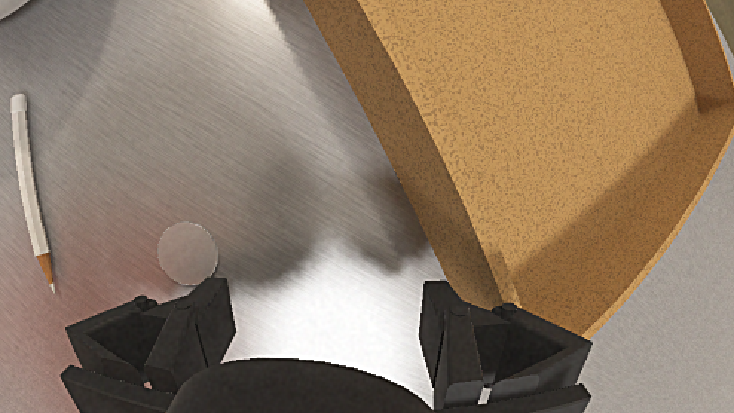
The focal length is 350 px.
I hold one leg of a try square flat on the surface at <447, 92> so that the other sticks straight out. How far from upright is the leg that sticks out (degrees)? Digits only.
0
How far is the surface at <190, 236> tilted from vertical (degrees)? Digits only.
90
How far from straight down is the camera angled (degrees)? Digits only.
14
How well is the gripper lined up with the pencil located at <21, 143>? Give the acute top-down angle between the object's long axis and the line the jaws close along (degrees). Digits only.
76
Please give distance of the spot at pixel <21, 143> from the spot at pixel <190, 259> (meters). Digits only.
0.10
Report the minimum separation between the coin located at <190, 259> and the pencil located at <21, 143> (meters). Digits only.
0.06
